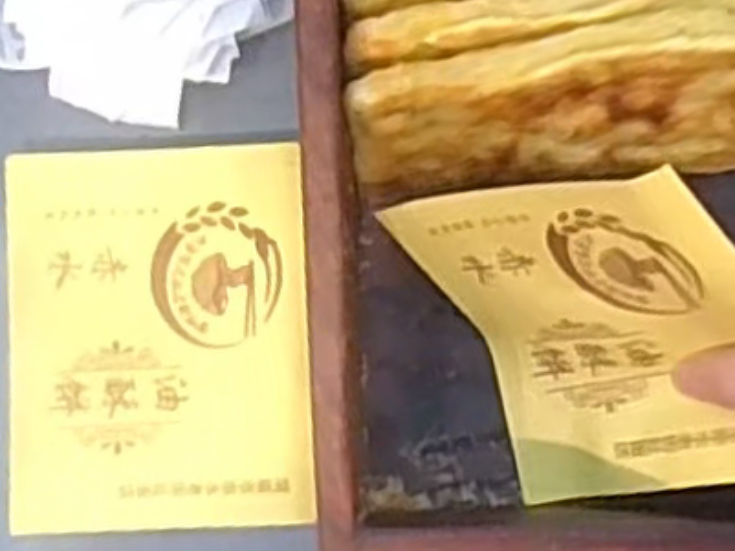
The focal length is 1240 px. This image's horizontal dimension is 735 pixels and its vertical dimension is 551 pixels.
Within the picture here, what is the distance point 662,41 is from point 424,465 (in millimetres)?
177

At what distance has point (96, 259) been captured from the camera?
470 millimetres

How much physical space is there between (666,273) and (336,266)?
104 mm

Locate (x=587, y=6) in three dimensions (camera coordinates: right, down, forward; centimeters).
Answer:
(6.9, -8.5, 39.2)

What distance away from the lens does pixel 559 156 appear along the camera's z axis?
45.3cm

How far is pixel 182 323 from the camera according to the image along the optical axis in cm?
46.8

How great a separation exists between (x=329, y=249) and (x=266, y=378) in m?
0.084

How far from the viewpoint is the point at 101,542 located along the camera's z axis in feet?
1.552

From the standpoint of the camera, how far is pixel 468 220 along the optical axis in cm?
41.4

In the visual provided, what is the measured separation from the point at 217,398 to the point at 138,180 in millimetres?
88

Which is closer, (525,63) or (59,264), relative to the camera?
(525,63)

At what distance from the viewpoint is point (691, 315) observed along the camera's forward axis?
40.1 centimetres

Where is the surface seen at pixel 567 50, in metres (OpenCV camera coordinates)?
(0.063, -0.072, 0.395)

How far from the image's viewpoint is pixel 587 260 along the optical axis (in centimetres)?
40.2

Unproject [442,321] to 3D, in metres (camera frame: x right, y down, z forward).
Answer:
(0.028, 0.017, 0.464)

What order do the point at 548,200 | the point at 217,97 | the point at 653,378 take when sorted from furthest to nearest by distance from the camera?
1. the point at 217,97
2. the point at 653,378
3. the point at 548,200

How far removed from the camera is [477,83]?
0.398 metres

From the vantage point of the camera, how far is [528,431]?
0.459 metres

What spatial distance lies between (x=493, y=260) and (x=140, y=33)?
0.520 feet

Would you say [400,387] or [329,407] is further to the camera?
[400,387]

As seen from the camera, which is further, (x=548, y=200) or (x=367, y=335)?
(x=367, y=335)

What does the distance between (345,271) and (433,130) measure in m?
0.064

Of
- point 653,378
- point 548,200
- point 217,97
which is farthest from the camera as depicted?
point 217,97
